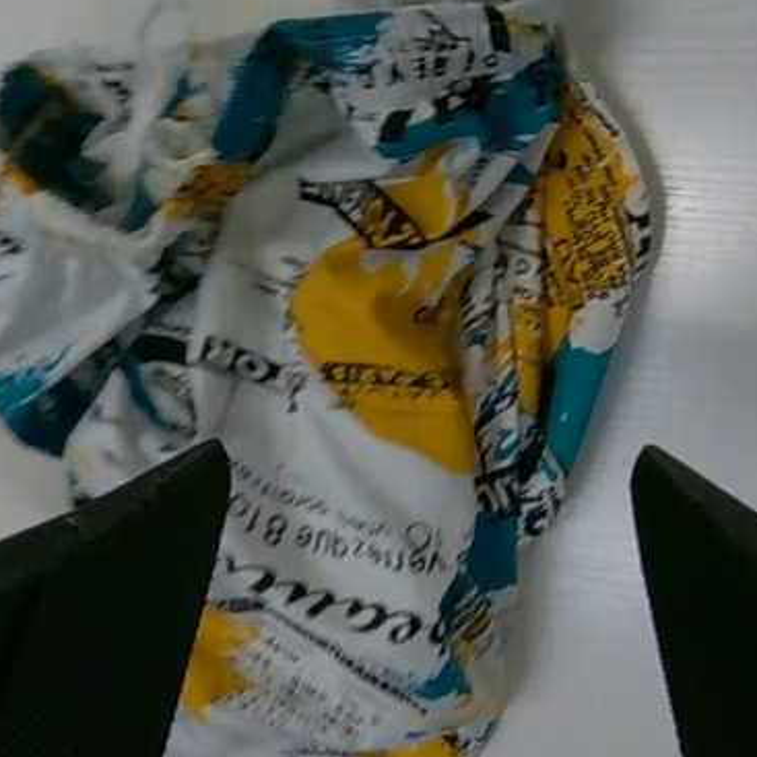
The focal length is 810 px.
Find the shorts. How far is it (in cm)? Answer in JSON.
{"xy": [380, 322], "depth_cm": 26.5}
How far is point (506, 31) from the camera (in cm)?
24.1
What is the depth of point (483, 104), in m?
0.25
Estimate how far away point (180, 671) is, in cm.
12.8
